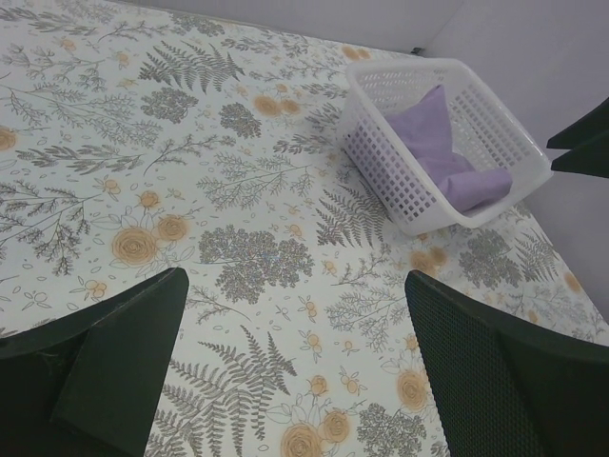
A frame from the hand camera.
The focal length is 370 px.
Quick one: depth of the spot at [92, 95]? 41.1 cm.
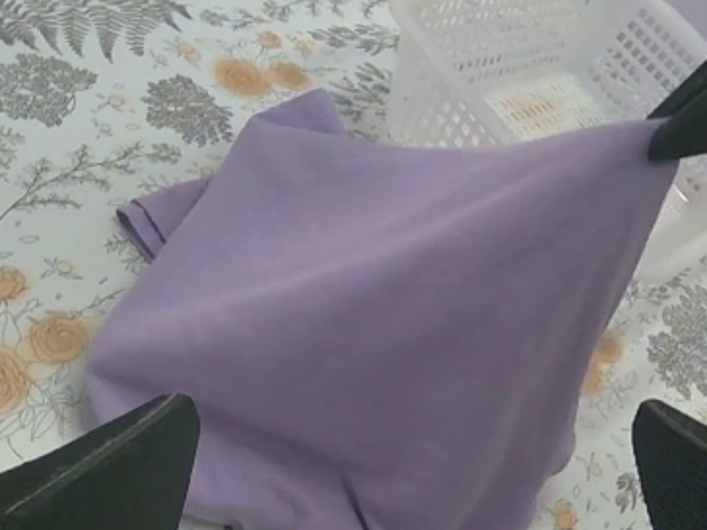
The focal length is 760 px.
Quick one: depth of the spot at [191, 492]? 33.7 cm.
